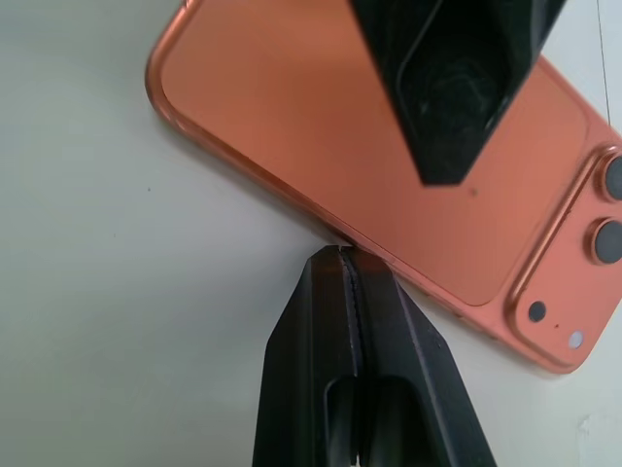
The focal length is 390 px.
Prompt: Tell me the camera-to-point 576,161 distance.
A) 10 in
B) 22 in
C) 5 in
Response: C

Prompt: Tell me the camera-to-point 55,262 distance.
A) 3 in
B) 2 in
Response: A

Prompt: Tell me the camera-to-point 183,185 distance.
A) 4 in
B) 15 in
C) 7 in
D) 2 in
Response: A

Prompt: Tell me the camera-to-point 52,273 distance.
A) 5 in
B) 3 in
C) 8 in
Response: B

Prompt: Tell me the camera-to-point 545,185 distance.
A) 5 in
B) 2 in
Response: A

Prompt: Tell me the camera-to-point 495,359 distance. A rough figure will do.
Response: 5 in.

